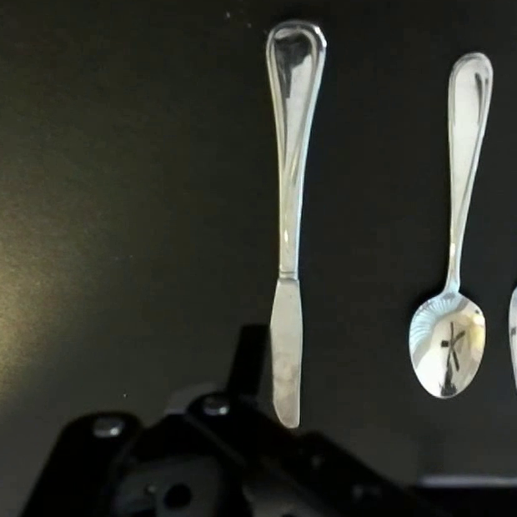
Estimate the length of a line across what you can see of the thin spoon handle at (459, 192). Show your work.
Actual size ≈ 11.2 cm
Edges: (450, 291), (474, 53)
Size in the image = √((474 − 450)² + (291 − 53)²) = 239 px
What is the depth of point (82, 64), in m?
0.24
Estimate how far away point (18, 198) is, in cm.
27.8
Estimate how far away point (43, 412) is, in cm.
36.1
